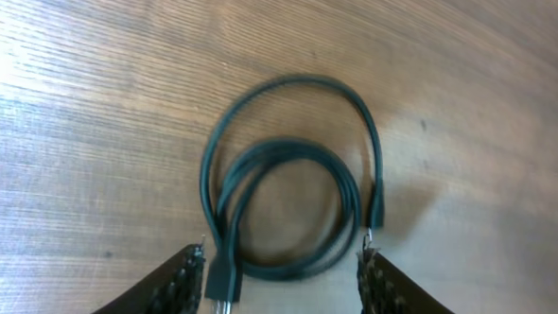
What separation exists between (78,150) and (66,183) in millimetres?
20

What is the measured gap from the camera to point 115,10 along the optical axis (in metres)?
0.169

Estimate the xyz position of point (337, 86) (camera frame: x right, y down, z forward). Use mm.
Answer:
(42, -51, 220)

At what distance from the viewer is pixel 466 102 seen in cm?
26.8

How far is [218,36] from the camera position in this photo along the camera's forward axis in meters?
0.190

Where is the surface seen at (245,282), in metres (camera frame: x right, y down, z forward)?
(-0.023, 0.088, 0.216)

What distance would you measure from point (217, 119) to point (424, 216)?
0.646 feet

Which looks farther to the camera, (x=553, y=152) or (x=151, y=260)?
(x=553, y=152)

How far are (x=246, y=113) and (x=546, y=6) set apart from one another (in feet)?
1.039

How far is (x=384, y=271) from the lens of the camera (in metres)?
0.075

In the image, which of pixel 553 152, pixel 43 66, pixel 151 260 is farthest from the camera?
pixel 553 152

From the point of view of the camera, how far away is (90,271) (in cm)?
18.1

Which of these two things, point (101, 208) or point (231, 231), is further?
point (231, 231)

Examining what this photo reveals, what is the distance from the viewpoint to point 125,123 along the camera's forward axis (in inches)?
7.01

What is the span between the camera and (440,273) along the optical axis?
283 millimetres

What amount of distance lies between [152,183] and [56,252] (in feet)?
0.208

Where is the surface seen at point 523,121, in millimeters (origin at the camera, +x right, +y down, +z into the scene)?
(245, -36, 298)

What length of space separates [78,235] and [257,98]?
0.438ft

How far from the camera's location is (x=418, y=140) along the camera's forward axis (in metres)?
0.254

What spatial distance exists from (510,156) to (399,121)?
0.145m

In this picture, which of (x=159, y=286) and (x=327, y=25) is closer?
(x=159, y=286)

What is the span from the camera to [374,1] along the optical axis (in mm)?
223

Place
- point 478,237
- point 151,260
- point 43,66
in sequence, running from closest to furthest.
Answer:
point 43,66 → point 151,260 → point 478,237
